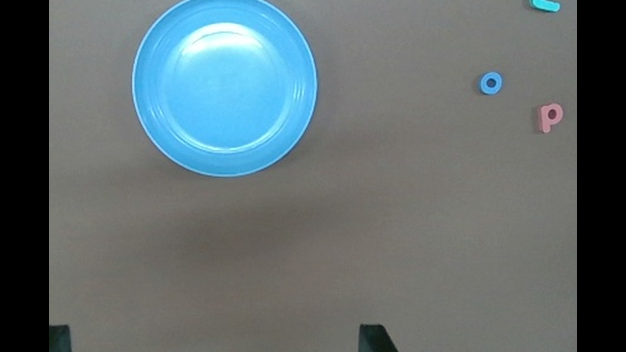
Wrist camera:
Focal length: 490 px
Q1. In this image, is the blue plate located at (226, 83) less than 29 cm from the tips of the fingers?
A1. no

